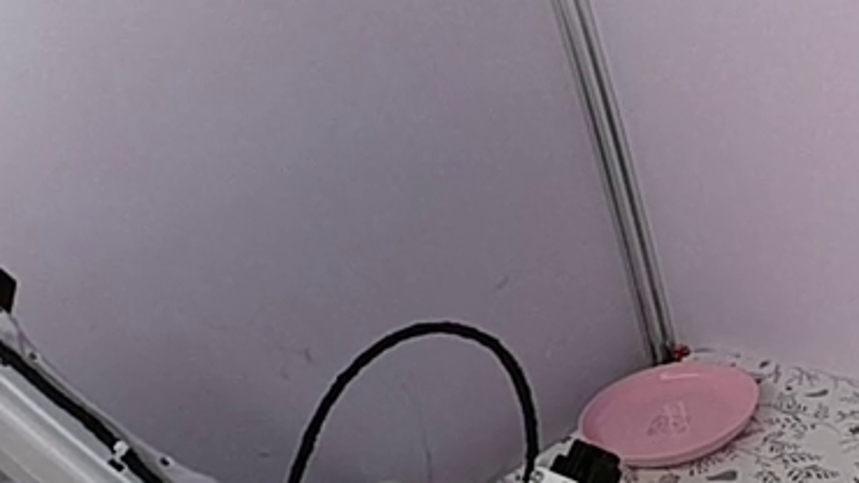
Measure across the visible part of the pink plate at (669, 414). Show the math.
Real size ≈ 19.6 cm
Opposite edges: (584, 436), (757, 393)
Size in the image = √((757 - 584)² + (436 - 393)²) = 178 px
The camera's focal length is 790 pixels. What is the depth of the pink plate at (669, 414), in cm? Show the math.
Distance from the camera = focal length · real size / size in the image = 790 · 19.6 / 178 = 87.0 cm
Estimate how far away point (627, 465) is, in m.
0.805
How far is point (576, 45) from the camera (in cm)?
91.8
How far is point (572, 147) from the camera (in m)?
0.952
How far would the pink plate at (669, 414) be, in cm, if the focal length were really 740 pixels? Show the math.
Distance from the camera = focal length · real size / size in the image = 740 · 19.6 / 178 = 81.5 cm
